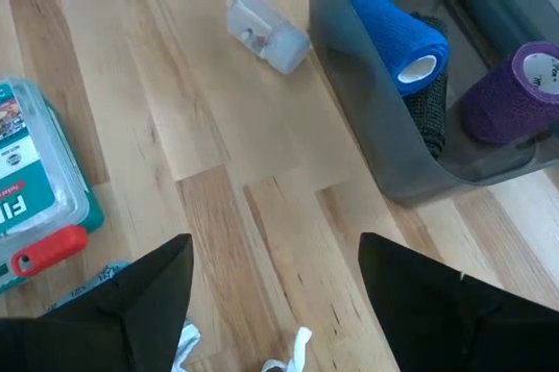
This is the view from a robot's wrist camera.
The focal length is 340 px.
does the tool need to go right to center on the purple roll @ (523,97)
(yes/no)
yes
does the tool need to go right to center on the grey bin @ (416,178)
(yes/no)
yes
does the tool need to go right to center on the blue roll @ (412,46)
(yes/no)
yes
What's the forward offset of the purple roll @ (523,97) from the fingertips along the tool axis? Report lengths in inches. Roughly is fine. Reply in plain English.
To be level with the purple roll @ (523,97), the gripper must still advance 4 in.
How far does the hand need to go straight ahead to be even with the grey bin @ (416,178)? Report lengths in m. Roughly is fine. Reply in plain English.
Depth-wise, along the approach, the grey bin @ (416,178) lies in front of the fingers by 0.08 m.
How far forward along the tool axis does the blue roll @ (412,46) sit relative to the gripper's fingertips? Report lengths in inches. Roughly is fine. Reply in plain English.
Projected onto the approach axis, the distance from the fingertips to the blue roll @ (412,46) comes to 4 in.
